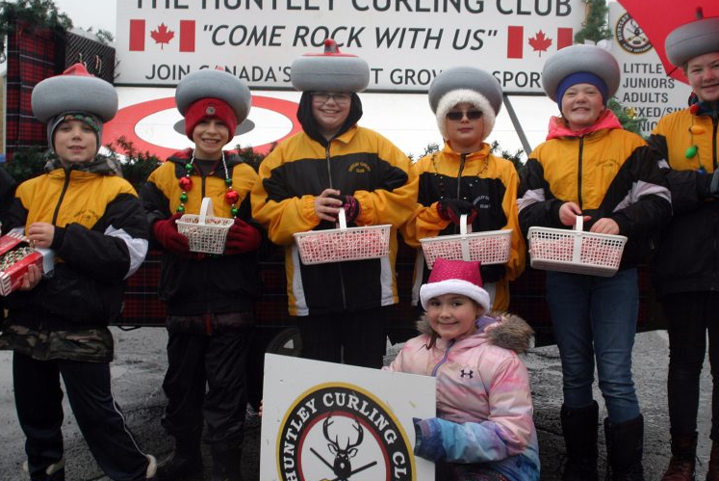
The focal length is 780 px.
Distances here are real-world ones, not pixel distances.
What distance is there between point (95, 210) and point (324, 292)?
1.01m

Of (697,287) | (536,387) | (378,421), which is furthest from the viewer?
(536,387)

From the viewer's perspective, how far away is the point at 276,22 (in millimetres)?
7095

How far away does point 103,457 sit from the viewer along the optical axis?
3200 millimetres

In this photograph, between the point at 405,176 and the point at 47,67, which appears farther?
the point at 47,67

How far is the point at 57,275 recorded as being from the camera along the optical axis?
3099 millimetres

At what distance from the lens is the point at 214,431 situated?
3.50 meters

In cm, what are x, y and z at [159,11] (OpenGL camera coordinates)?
(-183, 210, -713)

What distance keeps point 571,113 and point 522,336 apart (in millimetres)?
1103

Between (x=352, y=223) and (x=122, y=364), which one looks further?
(x=122, y=364)

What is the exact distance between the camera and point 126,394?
5512 mm

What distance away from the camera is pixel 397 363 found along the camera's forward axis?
316 centimetres

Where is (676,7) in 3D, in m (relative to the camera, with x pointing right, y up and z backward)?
(1.58, 1.16, -3.79)

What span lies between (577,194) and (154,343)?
489cm

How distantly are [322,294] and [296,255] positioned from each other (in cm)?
22

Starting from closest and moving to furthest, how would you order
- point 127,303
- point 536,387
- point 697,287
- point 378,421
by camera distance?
point 378,421 < point 697,287 < point 127,303 < point 536,387

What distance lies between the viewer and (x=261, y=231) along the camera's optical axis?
3623 millimetres

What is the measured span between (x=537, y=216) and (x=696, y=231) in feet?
2.34

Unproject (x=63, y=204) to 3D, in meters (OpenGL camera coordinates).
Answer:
(-1.19, 0.14, -3.18)

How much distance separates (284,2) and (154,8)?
1.19 meters

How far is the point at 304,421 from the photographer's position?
112 inches

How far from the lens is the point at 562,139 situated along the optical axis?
345 centimetres
